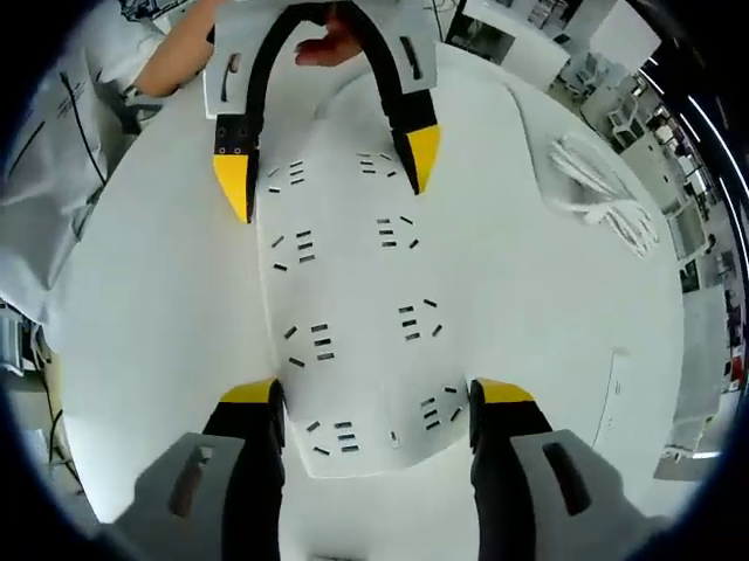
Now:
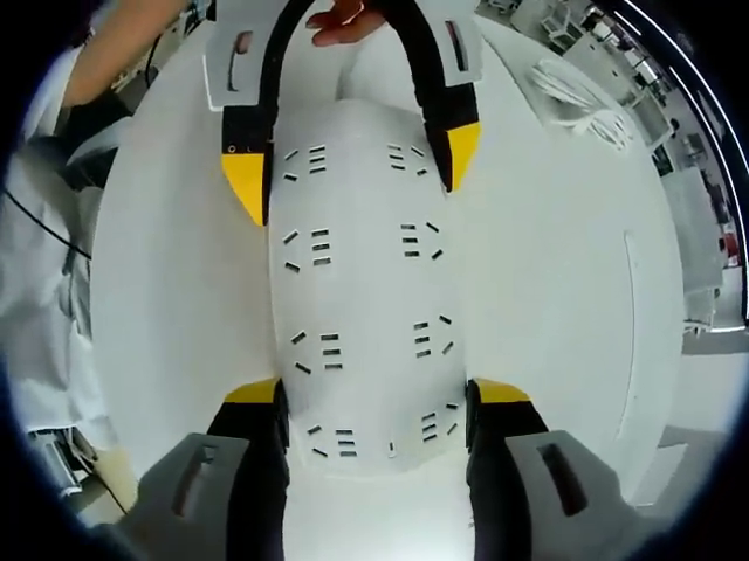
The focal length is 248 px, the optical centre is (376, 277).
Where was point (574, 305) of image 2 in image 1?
hidden
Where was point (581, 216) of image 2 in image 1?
[553, 321]
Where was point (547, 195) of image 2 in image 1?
[509, 285]
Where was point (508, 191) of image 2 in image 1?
[449, 266]
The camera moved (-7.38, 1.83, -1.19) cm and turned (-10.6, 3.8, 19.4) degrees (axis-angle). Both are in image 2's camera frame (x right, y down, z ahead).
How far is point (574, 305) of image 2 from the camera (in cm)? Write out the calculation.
Same point in image 1: hidden, so can't triangulate
Depth ≈ 16.0 cm
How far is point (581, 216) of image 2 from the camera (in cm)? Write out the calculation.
Same point in image 1: (553, 321)
Lens distortion: too large to triangulate
Depth ≈ 17.5 cm
